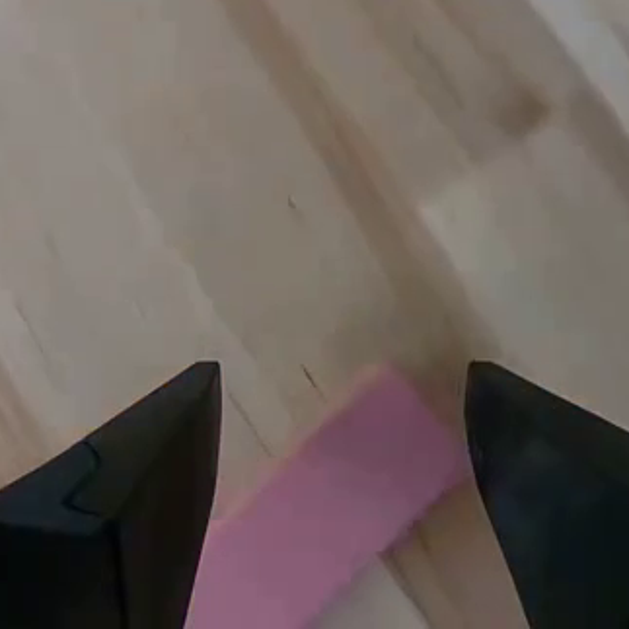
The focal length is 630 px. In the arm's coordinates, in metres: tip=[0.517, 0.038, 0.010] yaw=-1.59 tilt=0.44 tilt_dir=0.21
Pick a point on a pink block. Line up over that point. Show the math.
Pink block: pixel (318, 501)
Spot straight below the gripper: (352, 386)
Error right in the picture ~ -0.007 m
Error up in the picture ~ -0.022 m
Picture right, in the arm's axes = (cos(yaw), sin(yaw)) = (cos(-1.59), sin(-1.59)) = (-0.019, -1.000)
Picture up, in the arm's axes = (-sin(yaw), cos(yaw)) = (1.000, -0.019)
Move = error right * picture right + error up * picture up = -0.007 * (-0.019, -1.000) + (-0.022) * (1.000, -0.019) = (-0.022, 0.007) m
Goal = tip + move = (0.517, 0.038) + (-0.022, 0.007) = (0.495, 0.045) m
Distance to move = sqrt((-0.022)**2 + 0.007**2) = 0.023 m
Lined up before the move (within 0.02 m)? 0.023 >= 0.02, so no
